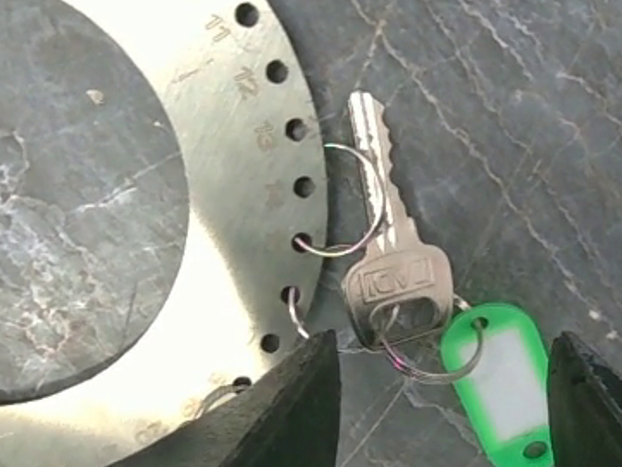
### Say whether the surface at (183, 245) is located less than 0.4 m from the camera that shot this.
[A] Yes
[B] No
A

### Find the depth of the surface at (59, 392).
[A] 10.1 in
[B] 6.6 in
B

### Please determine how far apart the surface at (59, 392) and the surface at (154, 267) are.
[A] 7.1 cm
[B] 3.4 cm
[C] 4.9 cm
B

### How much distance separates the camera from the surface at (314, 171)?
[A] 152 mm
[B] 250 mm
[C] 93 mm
A

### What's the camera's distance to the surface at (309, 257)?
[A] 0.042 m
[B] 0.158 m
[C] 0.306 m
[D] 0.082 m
B

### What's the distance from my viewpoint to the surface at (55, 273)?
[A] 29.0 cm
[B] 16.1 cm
B

